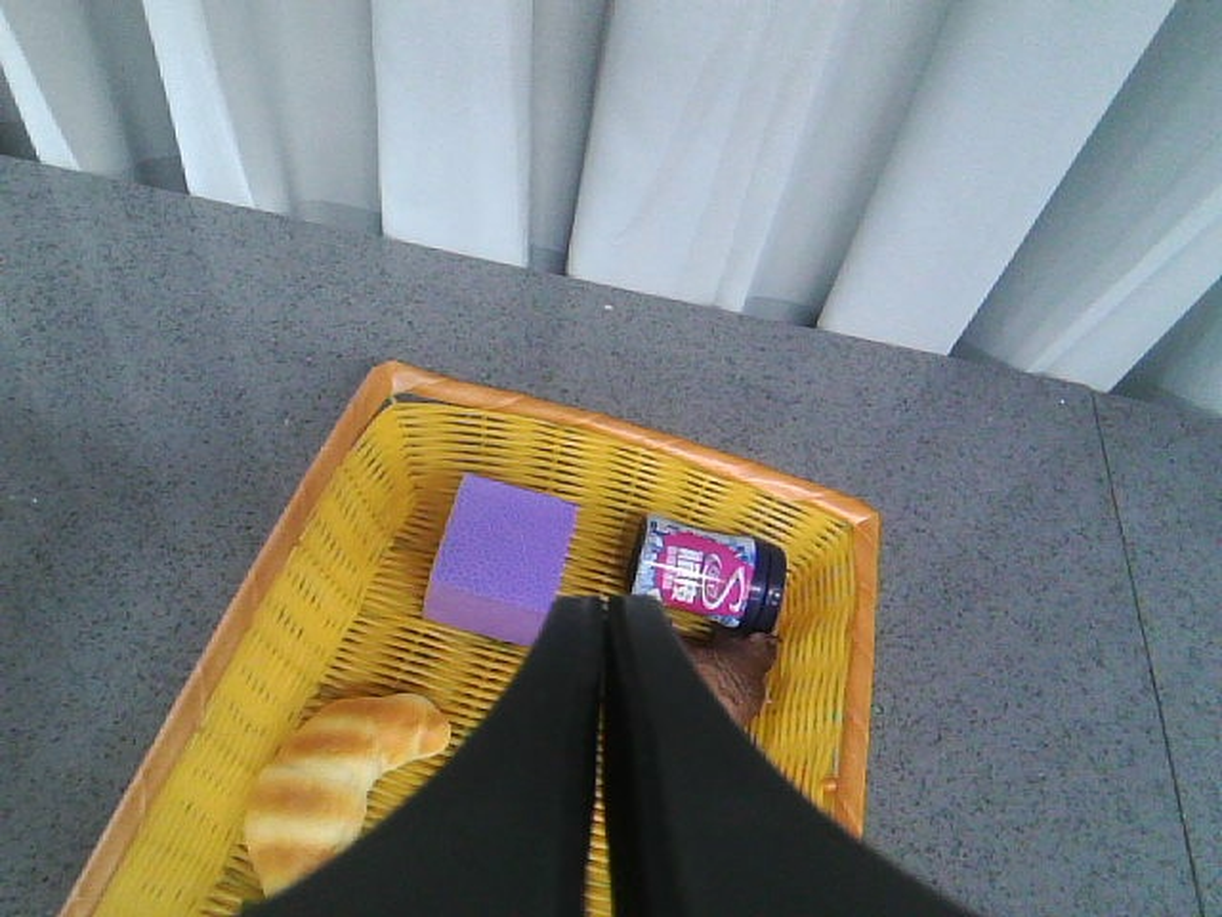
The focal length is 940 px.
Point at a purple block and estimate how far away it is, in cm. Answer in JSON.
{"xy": [499, 568], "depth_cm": 44.8}
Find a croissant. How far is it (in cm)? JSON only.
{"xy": [308, 801], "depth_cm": 39.5}
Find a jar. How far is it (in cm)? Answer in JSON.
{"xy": [722, 577], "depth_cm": 48.6}
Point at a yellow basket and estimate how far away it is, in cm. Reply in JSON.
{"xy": [325, 625], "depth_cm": 46.0}
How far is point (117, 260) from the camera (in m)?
0.596
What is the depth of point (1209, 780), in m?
0.520
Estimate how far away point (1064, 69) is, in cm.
47.7
